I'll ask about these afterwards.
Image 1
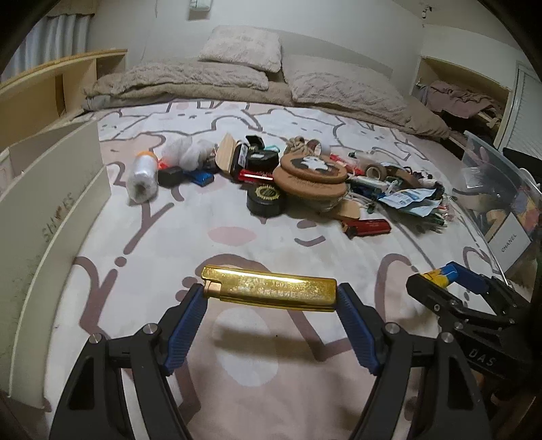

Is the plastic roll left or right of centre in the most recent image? left
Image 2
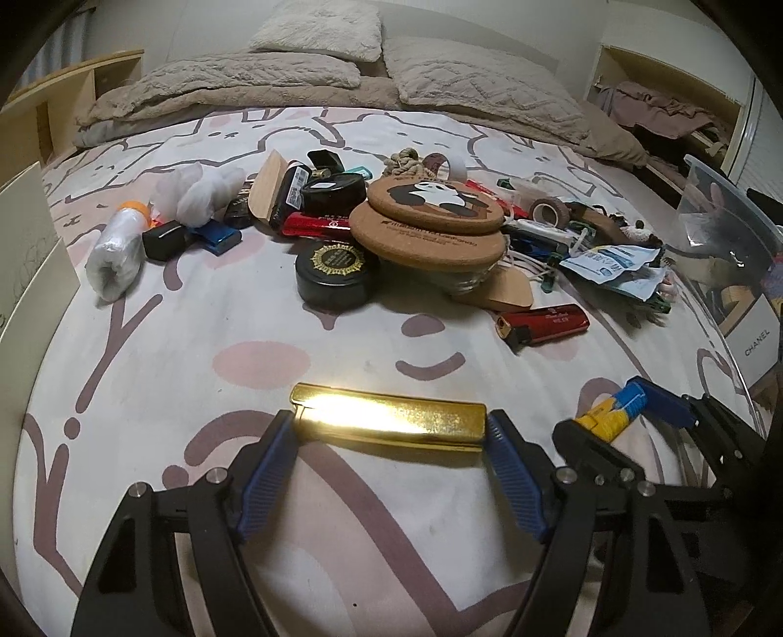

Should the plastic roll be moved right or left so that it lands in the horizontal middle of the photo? left
